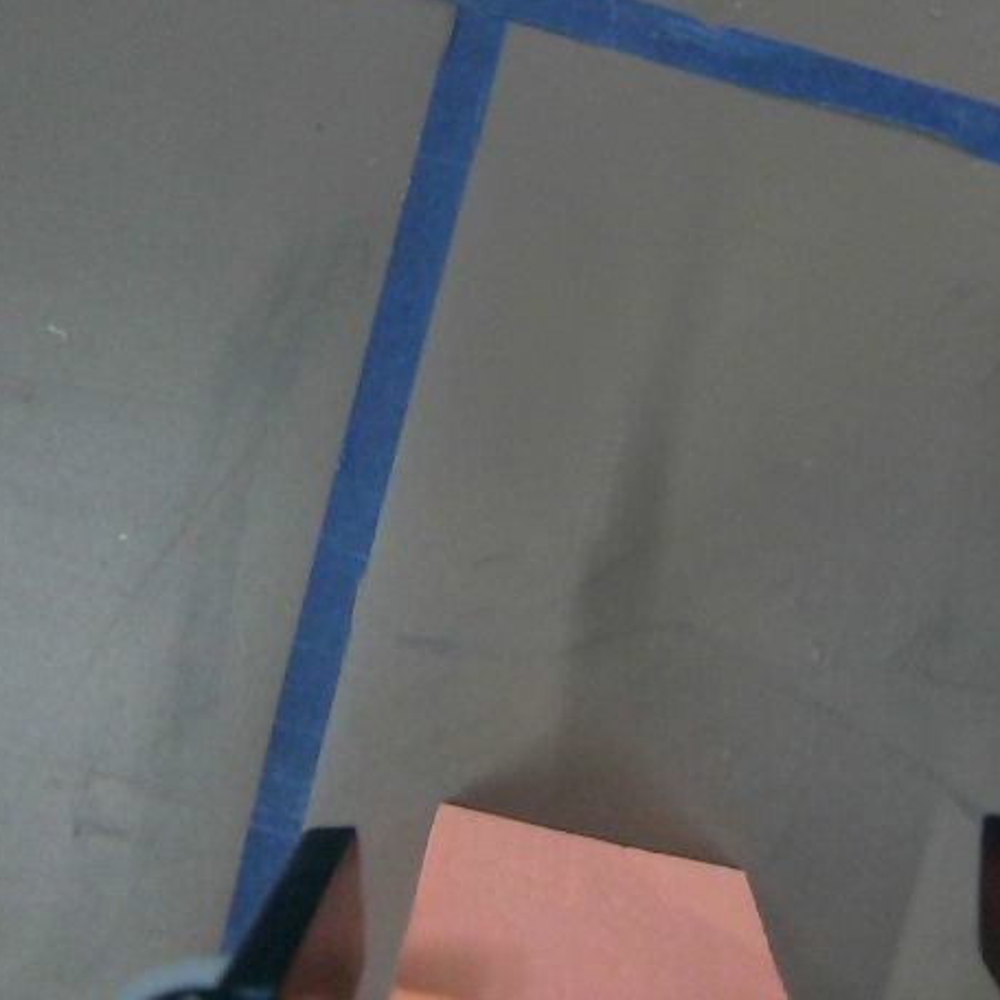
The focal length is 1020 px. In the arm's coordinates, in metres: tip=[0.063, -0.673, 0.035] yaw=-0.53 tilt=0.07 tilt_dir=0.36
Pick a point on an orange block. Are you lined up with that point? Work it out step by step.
Orange block: at (527, 913)
Going straight down, the gripper lands at: (643, 766)
Error right in the picture ≈ -0.023 m
Error up in the picture ≈ -0.012 m
Picture right, in the arm's axes = (cos(yaw), sin(yaw)) = (cos(-0.53), sin(-0.53)) = (0.863, -0.506)
Picture up, in the arm's axes = (-sin(yaw), cos(yaw)) = (0.506, 0.863)
Move = error right × picture right + error up × picture up = -0.023 × (0.863, -0.506) + (-0.012) × (0.506, 0.863) = (-0.026, 0.001) m
New position = tip + move = (0.063, -0.673) + (-0.026, 0.001) = (0.037, -0.672) m
Distance to move = √((-0.026)² + 0.001²) = 0.026 m
Lined up (within 0.02 m)? 0.026 ≥ 0.02, so no
